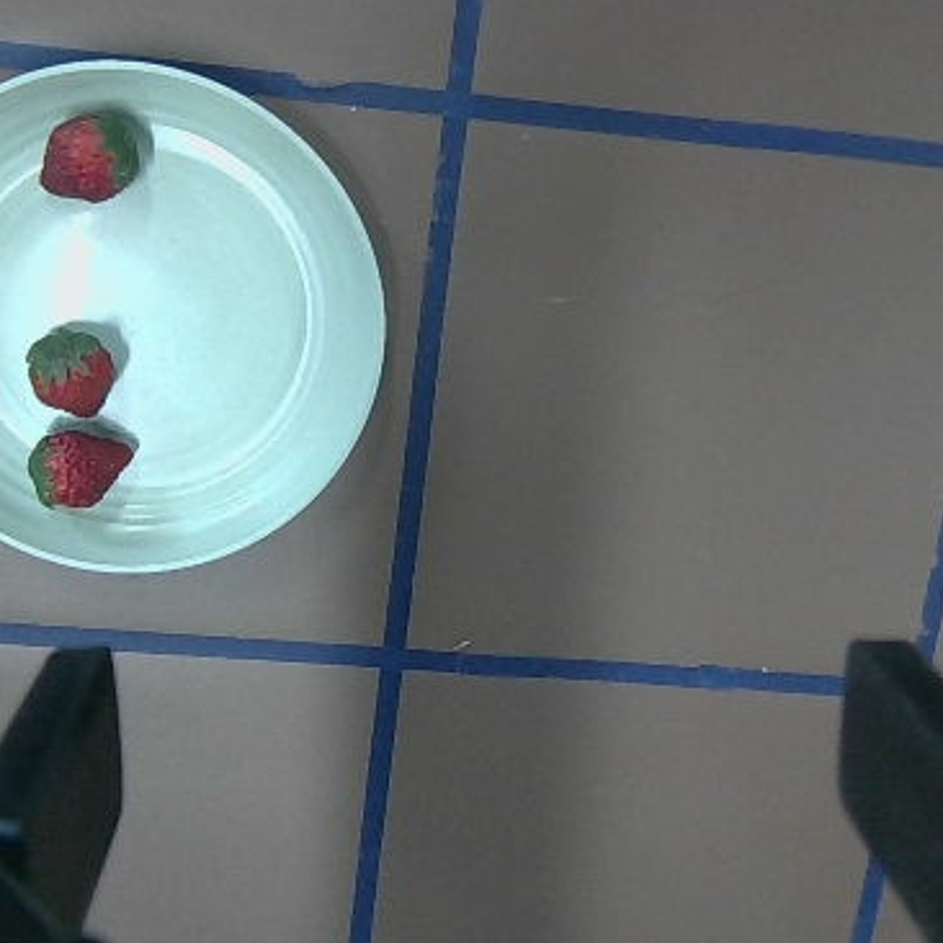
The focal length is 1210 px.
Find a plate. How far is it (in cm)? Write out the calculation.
Location: (246, 315)
Opposite edges: (8, 541), (233, 92)
Size in the image = √((233 − 8)² + (541 − 92)²) = 502 px
Physical size ≈ 19.6 cm
Depth = focal length × physical size ÷ size in the image = 1210 × 19.6 ÷ 502 = 47.2 cm
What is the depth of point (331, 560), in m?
0.511
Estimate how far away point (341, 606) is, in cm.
51.6
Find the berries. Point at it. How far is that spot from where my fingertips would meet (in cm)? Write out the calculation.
Where the fingertips would meet: at (479, 667), depth ≈ 15.9 cm
Berries: at (73, 369), depth ≈ 45.8 cm
Ahead = object depth − fingertip depth = 45.8 − 15.9 = 29.9 cm
Right of the fingertips ≈ -13.3 cm
Down from the fingertips ≈ -4.1 cm
Straight-line distance = √(ahead² + right² + down²) = √(29.9² + (-13.3)² + (-4.1)²) = 33.0 cm
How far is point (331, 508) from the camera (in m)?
0.506
